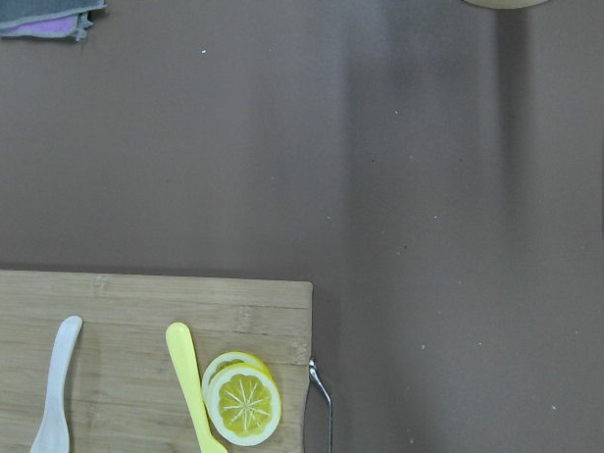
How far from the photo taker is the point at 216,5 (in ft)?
1.35

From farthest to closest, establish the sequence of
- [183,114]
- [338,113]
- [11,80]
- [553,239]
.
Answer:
[11,80] > [183,114] > [338,113] > [553,239]

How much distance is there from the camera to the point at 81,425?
1.279 ft

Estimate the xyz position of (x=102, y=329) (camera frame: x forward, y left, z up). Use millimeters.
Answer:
(393, 173, -89)

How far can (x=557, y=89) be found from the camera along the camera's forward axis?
1.156ft

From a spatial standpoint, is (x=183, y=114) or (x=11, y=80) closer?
(x=183, y=114)

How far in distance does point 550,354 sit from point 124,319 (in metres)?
0.34

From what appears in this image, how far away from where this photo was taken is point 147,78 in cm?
42.0

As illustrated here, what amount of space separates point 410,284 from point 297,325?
9.6cm

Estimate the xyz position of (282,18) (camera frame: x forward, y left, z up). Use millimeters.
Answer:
(398, 17, 184)

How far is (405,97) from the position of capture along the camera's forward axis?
1.227 feet

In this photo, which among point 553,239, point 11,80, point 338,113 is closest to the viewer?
point 553,239

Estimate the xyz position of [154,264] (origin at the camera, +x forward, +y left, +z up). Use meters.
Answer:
(0.407, 0.132, -0.034)

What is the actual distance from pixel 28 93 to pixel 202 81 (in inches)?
7.15

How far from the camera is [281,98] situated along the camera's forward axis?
394 millimetres

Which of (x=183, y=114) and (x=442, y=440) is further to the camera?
(x=183, y=114)

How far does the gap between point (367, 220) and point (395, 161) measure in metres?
0.05

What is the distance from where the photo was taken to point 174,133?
1.349 ft

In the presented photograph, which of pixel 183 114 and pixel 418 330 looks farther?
pixel 183 114

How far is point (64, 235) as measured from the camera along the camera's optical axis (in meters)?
0.43

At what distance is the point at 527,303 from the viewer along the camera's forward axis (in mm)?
347

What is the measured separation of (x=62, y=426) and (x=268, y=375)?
186 mm

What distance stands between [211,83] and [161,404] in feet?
0.92
